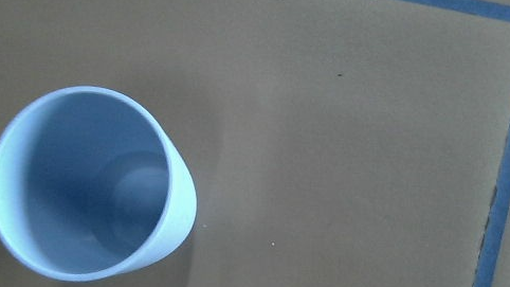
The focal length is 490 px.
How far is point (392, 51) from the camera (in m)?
0.299
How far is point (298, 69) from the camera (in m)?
0.303
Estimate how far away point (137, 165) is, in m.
0.290
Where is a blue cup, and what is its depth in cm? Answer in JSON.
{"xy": [92, 196], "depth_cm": 28.8}
